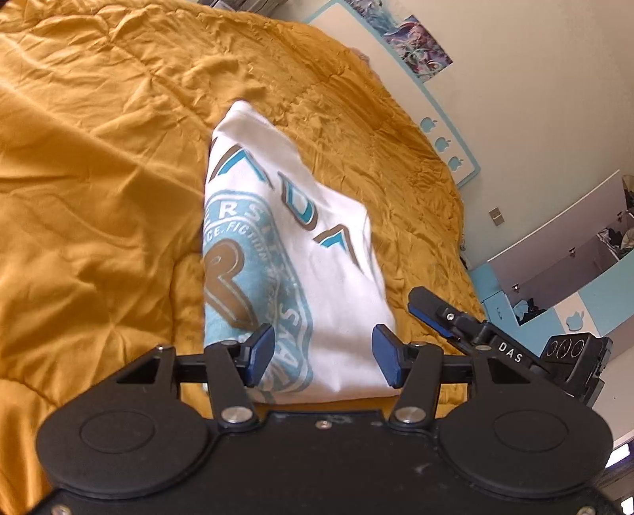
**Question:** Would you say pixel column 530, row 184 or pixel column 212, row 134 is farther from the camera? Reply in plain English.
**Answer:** That's pixel column 530, row 184.

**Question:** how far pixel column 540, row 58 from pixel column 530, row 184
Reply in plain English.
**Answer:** I'd say 99 cm.

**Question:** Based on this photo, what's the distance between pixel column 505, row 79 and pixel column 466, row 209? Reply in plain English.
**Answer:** About 105 cm, straight-line.

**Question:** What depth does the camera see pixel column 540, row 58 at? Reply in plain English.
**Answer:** It's about 124 cm away.

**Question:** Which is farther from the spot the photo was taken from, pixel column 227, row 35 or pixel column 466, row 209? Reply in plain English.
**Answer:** That's pixel column 466, row 209.

